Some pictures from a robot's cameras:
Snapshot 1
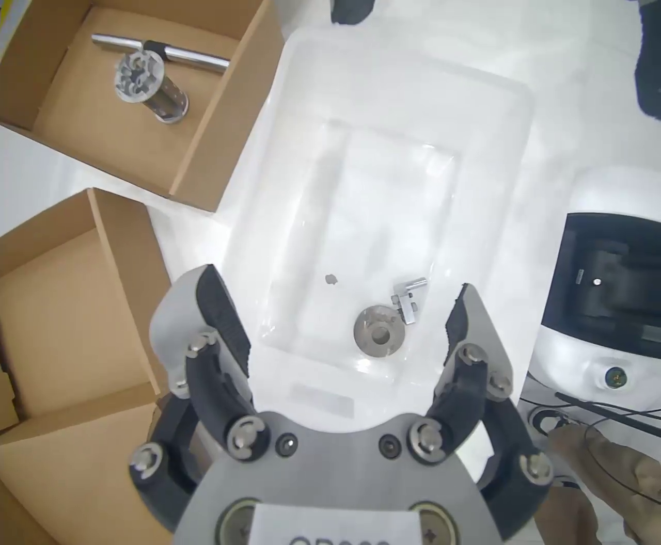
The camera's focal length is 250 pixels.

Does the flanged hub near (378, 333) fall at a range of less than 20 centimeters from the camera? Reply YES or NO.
NO

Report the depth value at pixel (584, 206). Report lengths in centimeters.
Roughly 50.8 centimeters.

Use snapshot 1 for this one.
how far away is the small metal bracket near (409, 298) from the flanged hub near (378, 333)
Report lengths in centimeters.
About 5.1 centimeters, straight-line.

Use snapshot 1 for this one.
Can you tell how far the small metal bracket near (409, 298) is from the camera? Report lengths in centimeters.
That's 27.0 centimeters.

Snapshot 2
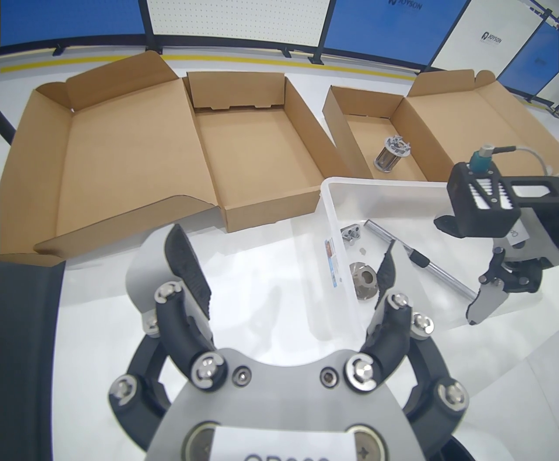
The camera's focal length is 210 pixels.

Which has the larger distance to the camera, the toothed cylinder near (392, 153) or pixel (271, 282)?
I'd go with the toothed cylinder near (392, 153).

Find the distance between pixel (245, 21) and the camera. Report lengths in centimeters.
About 141.5 centimeters.

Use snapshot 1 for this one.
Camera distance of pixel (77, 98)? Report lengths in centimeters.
Close to 28.1 centimeters.

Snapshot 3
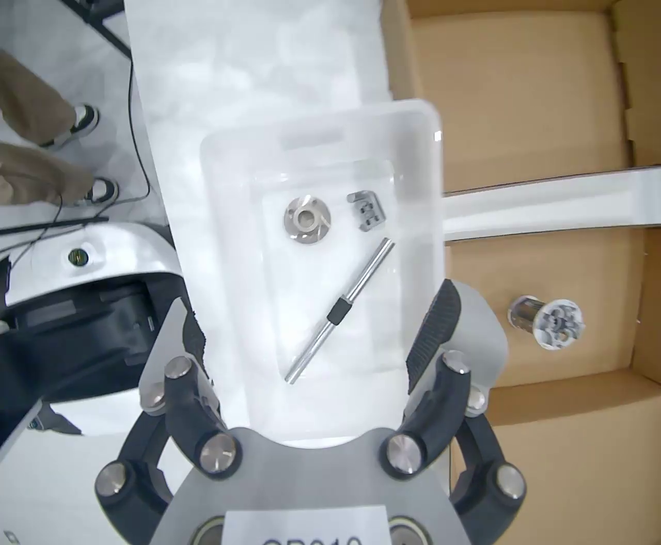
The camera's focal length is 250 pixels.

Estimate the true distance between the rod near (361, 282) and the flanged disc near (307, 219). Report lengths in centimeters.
Around 10.3 centimeters.

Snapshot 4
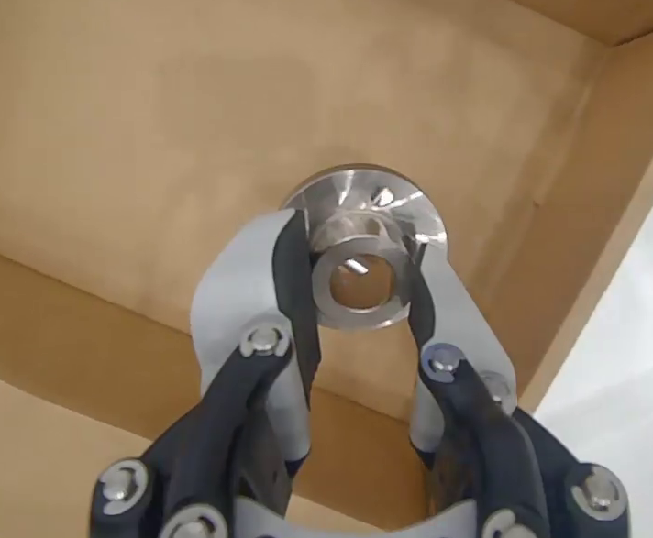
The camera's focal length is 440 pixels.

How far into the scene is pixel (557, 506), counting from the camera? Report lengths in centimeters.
7.2 centimeters or so.

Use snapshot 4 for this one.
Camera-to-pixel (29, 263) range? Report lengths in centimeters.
23.0 centimeters, roughly.

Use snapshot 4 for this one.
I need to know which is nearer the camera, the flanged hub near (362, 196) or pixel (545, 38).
The flanged hub near (362, 196) is closer to the camera.

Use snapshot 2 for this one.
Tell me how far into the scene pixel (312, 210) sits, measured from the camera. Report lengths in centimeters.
I'd estimate 35.3 centimeters.

